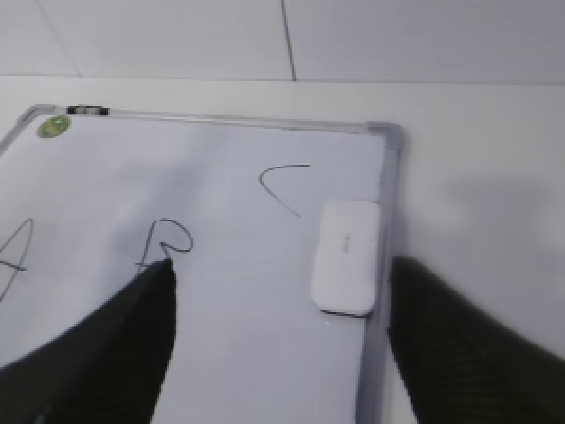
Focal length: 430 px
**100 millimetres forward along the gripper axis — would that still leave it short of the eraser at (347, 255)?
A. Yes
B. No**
A.

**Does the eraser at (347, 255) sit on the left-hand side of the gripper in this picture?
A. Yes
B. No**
B.

